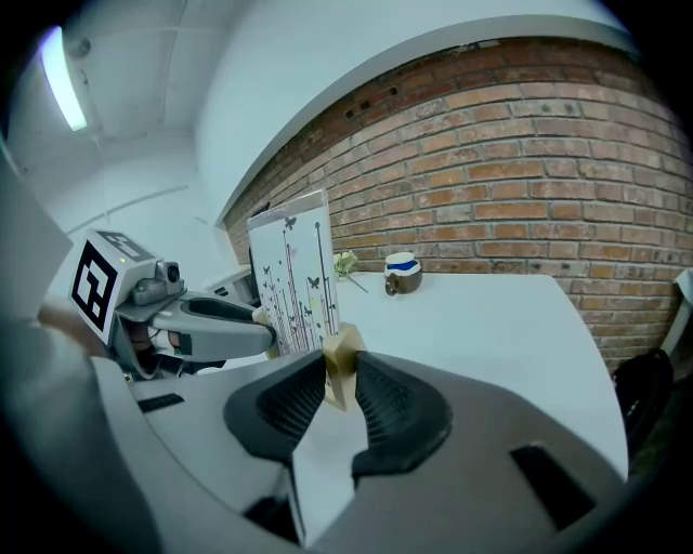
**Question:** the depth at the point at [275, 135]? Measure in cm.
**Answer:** I'd say 58.7 centimeters.

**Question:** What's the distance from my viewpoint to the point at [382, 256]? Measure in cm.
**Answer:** Close to 68.1 centimeters.

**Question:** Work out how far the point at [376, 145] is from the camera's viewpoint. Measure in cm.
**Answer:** I'd say 50.0 centimeters.

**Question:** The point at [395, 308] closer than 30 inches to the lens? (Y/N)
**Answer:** Y

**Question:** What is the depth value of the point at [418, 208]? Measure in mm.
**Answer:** 513 millimeters, roughly.

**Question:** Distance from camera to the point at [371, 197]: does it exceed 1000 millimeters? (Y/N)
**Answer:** N

